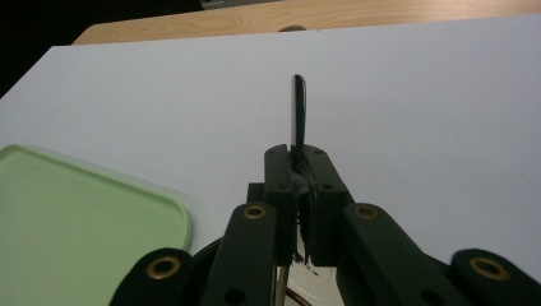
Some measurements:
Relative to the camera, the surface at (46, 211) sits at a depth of 0.302 meters.
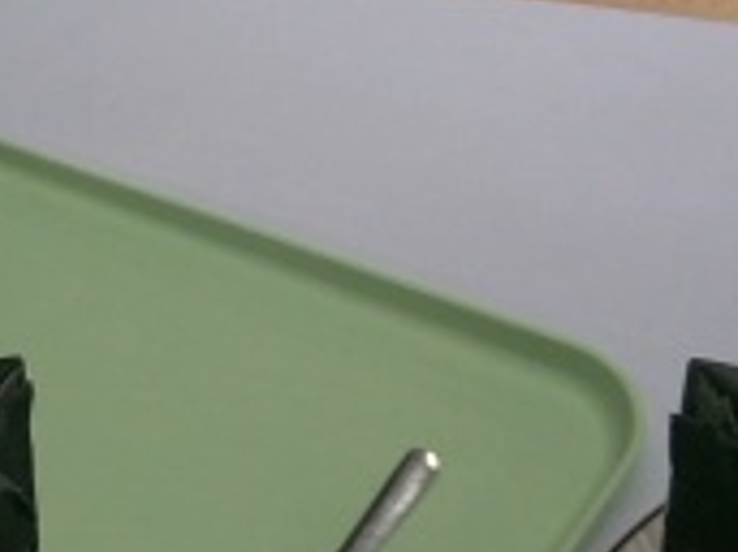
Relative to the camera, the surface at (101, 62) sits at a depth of 0.527 meters.
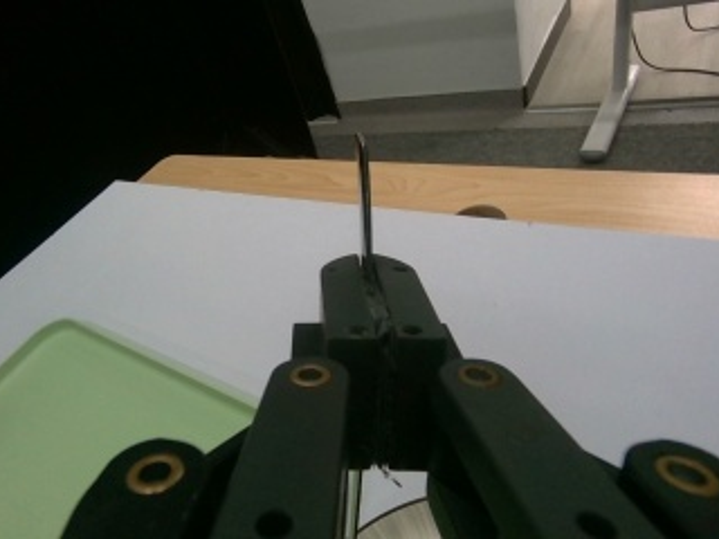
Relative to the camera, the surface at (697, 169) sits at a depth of 1.304 meters.
